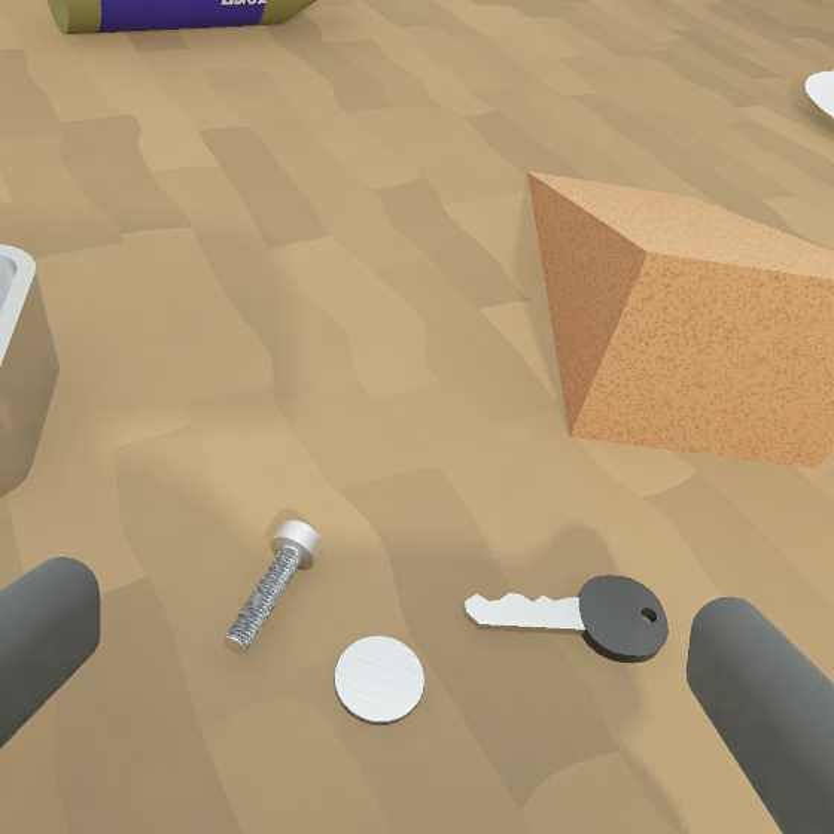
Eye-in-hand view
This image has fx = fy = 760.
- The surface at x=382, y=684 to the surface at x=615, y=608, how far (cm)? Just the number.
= 6.0
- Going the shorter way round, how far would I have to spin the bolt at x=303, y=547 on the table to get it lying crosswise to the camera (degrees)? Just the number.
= 69
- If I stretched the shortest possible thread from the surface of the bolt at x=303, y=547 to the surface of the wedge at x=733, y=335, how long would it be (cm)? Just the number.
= 8.6
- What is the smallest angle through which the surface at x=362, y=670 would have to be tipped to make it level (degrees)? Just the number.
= 0
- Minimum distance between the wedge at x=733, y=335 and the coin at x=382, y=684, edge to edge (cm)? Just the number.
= 8.8
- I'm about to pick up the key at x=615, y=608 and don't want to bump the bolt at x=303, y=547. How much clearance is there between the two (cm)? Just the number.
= 3.6
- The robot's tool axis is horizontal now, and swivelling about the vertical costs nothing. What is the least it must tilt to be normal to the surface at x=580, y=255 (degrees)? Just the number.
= 0
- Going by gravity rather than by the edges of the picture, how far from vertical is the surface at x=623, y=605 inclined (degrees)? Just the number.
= 90
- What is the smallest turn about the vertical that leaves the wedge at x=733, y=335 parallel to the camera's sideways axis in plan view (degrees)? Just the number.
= 88
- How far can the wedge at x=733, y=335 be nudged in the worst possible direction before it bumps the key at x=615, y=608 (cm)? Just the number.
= 5.1
